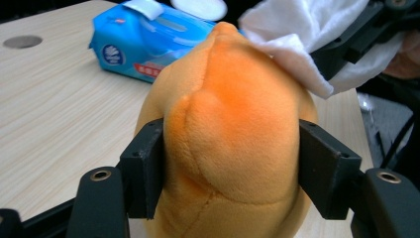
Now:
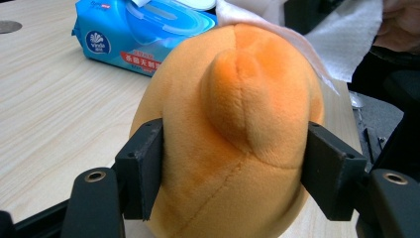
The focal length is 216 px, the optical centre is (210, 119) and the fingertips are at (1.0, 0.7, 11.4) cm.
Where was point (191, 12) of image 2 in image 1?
[201, 23]
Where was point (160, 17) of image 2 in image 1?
[171, 29]
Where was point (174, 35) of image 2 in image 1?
[185, 46]
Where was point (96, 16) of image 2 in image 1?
[111, 30]
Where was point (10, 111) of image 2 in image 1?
[35, 121]
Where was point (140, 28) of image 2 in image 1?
[152, 40]
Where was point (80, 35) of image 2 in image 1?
[97, 48]
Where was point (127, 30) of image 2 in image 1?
[140, 43]
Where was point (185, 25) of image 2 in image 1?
[196, 36]
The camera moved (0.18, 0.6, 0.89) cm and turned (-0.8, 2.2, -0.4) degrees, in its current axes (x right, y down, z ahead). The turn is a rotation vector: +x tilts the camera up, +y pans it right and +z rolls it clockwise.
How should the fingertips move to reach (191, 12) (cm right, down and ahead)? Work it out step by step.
In image 1: (201, 23)
Lens distortion: small
Corrected for the turn = (201, 23) rotated by (0.8, -2.2, 0.4) degrees = (193, 19)
Disparity in y = 19 - 12 = 7 px, too small to triangulate
Depth ≈ 29.7 cm
Right of the camera = (x - centre x) * depth / focal length = (191 - 210) * 29.7 / 216 = -2.6 cm
Down from the camera = (y - centre y) * depth / focal length = (12 - 119) * 29.7 / 216 = -14.7 cm
From the fingertips = (right, down, depth) - fingertips = (-2.6, -14.7, 29.7) - (1.0, 0.7, 11.4) = (-3.6, -15.4, 18.3) cm
Between the fingers? no
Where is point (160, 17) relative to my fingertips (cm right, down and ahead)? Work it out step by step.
In image 1: (171, 29)
Lens distortion: small
Corrected for the turn = (171, 29) rotated by (0.8, -2.2, 0.4) degrees = (163, 24)
Disparity in y = 24 - 17 = 7 px, too small to triangulate
Depth ≈ 26.2 cm
Right of the camera = (x - centre x) * depth / focal length = (160 - 210) * 26.2 / 216 = -6.1 cm
Down from the camera = (y - centre y) * depth / focal length = (17 - 119) * 26.2 / 216 = -12.4 cm
From the fingertips = (right, down, depth) - fingertips = (-6.1, -12.4, 26.2) - (1.0, 0.7, 11.4) = (-7.1, -13.1, 14.8) cm
Between the fingers? no
